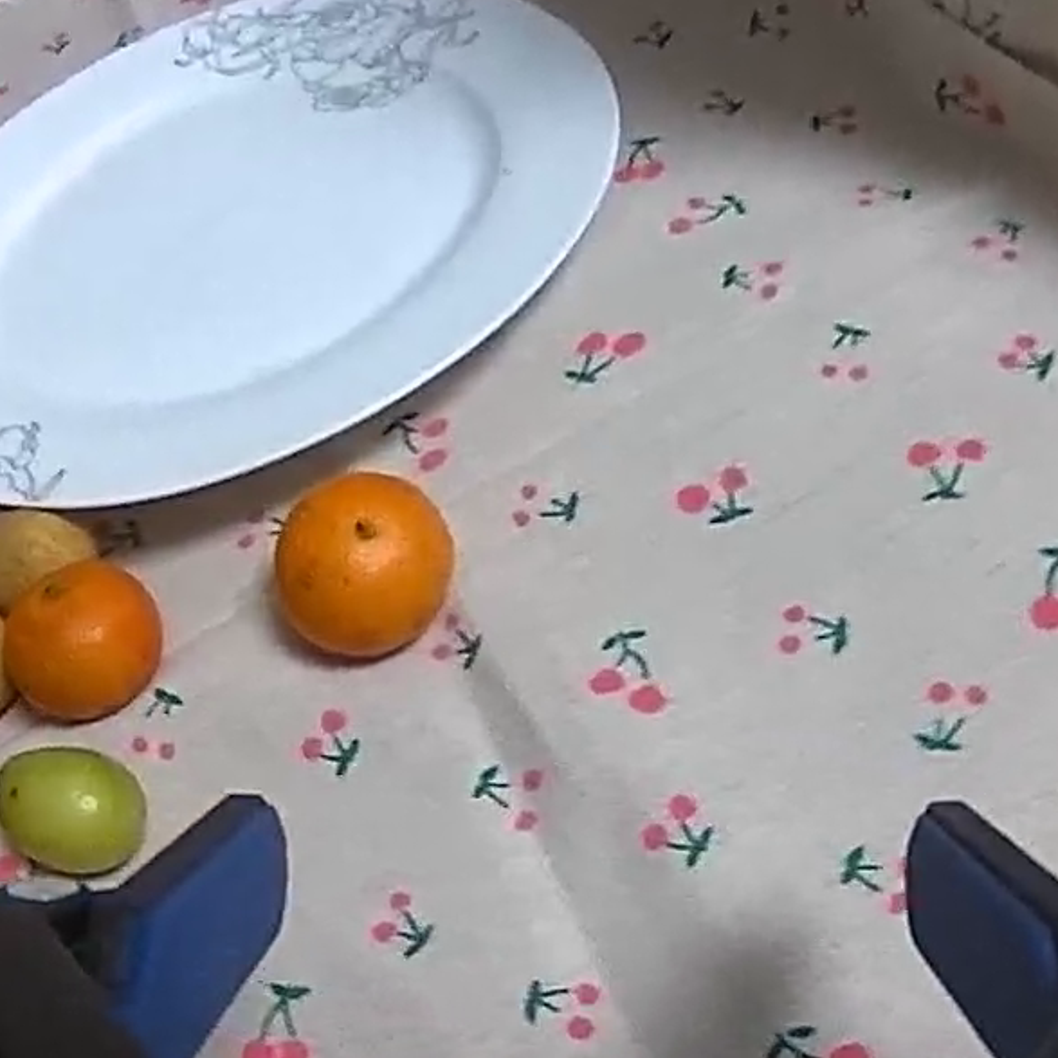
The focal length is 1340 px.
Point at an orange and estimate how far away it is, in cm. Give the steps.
Pixel: (363, 552)
Endpoints: (364, 473), (364, 658)
Size in pixels = 658 - 473 = 185 px
True size ≈ 3.3 cm
Distance = focal length × true size / size in pixels = 1340 × 3.3 / 185 = 23.9 cm
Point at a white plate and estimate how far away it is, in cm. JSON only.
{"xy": [253, 226], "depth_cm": 32.9}
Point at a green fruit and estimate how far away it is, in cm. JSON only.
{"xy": [72, 811], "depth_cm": 22.1}
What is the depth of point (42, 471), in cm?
26.9
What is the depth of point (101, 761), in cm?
22.8
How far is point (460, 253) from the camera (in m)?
0.297
